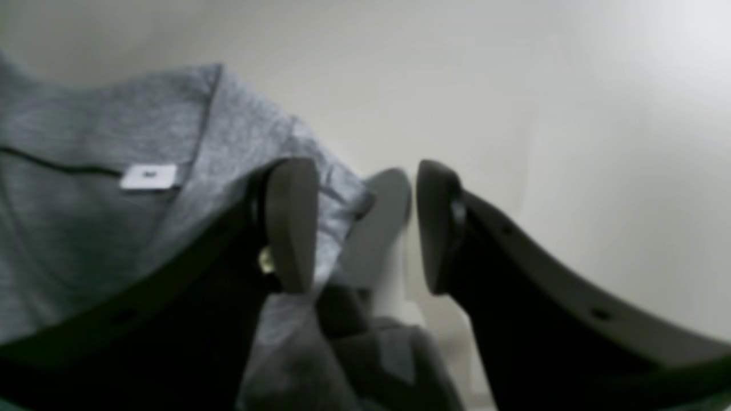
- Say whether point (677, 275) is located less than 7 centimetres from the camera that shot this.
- no
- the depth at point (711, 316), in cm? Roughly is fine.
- 11 centimetres
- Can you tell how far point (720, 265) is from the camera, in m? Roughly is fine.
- 0.11 metres
